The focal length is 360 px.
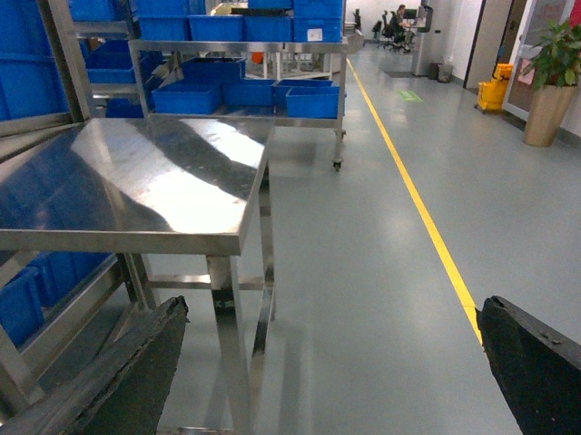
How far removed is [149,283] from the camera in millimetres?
1352

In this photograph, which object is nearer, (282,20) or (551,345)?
(551,345)

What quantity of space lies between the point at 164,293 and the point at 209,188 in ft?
3.513

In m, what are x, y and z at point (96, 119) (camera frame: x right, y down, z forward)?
(-0.583, -0.311, 1.059)

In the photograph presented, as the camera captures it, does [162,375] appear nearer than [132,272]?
Yes

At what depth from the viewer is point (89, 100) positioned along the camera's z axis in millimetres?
1045

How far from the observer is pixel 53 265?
3.541 ft

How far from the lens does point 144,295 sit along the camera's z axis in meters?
1.379

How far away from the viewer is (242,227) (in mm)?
550

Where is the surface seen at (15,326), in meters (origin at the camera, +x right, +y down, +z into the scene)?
(-0.716, 0.259, 0.927)

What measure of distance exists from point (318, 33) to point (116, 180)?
220.8 centimetres

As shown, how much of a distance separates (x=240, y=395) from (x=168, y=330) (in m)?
0.738

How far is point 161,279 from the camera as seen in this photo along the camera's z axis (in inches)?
53.66

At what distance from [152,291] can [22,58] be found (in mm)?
845

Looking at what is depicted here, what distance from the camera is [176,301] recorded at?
0.306 feet

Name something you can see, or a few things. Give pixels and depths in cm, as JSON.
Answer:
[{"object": "tabletop", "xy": [136, 180], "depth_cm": 69.6}]

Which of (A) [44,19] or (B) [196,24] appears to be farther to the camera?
(B) [196,24]

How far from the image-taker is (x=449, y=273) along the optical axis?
1716mm
